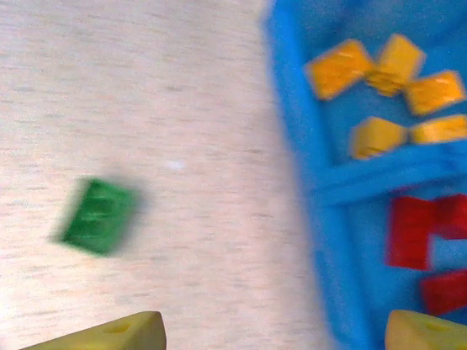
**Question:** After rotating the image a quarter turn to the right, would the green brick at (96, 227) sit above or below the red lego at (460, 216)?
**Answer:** above

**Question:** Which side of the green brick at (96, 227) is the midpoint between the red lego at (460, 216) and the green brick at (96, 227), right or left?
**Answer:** right

